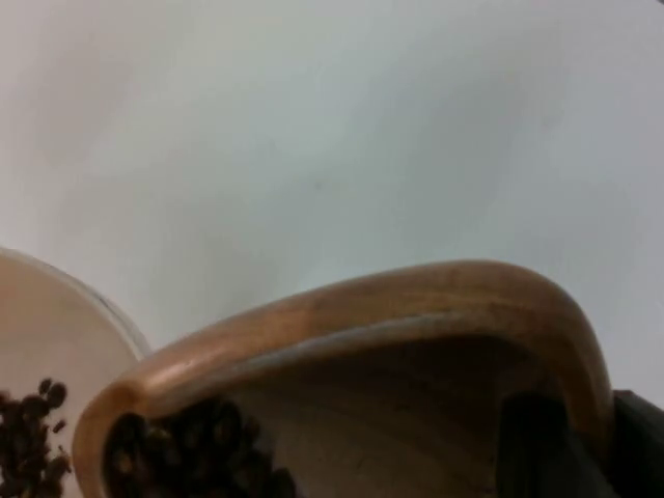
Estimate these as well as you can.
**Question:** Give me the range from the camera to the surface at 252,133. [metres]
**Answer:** 0.399 metres

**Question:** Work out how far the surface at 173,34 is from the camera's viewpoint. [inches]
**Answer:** 16.1 inches

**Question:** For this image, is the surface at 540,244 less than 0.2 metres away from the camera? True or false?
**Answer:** false

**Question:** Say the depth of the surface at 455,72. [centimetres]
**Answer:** 40.1 centimetres

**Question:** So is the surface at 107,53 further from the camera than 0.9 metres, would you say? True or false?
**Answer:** false

